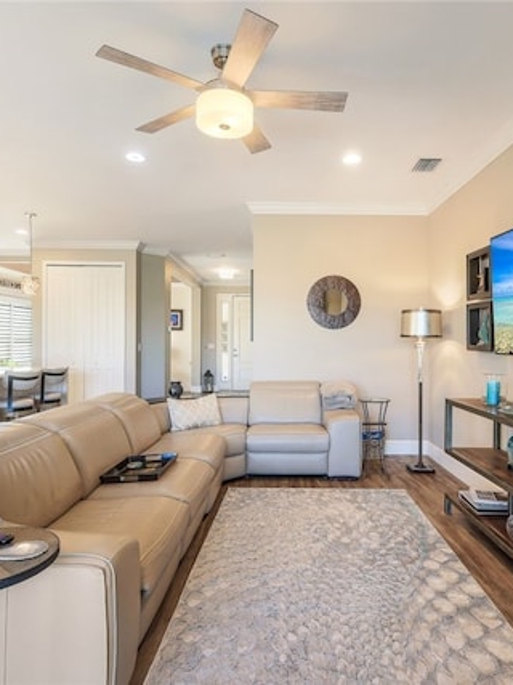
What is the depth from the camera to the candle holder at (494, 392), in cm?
289.6
